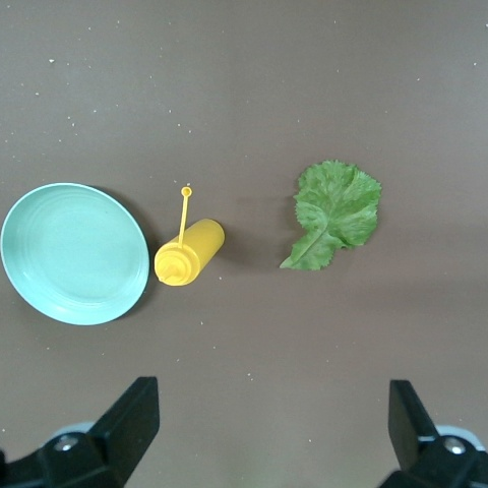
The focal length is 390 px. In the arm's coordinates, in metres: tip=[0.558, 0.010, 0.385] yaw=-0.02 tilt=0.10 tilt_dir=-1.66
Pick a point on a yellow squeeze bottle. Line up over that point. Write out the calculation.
Yellow squeeze bottle: at (180, 259)
Spot straight below the gripper: (294, 229)
Offset right in the image ~ -0.113 m
Offset up in the image ~ -0.003 m
Image right, in the arm's axes = (cos(yaw), sin(yaw)) = (cos(-0.02), sin(-0.02)) = (1.000, -0.020)
Image up, in the arm's axes = (-sin(yaw), cos(yaw)) = (0.020, 1.000)
Move = offset right * image right + offset up * image up = -0.113 * (1.000, -0.020) + (-0.003) * (0.020, 1.000) = (-0.113, -0.001) m
Goal = tip + move = (0.558, 0.010) + (-0.113, -0.001) = (0.445, 0.009) m
Length of the move = sqrt((-0.113)**2 + (-0.001)**2) = 0.113 m
Lined up before the move (within 0.02 m)? 0.113 >= 0.02, so no
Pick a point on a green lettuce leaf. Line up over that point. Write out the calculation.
Green lettuce leaf: at (338, 197)
Spot straight below the gripper: (294, 229)
Offset right in the image ~ 0.058 m
Offset up in the image ~ 0.043 m
Image right, in the arm's axes = (cos(yaw), sin(yaw)) = (cos(-0.02), sin(-0.02)) = (1.000, -0.020)
Image up, in the arm's axes = (-sin(yaw), cos(yaw)) = (0.020, 1.000)
Move = offset right * image right + offset up * image up = 0.058 * (1.000, -0.020) + 0.043 * (0.020, 1.000) = (0.059, 0.042) m
Goal = tip + move = (0.558, 0.010) + (0.059, 0.042) = (0.617, 0.052) m
Length of the move = sqrt(0.059**2 + 0.042**2) = 0.072 m
Lined up before the move (within 0.02 m)? 0.072 >= 0.02, so no
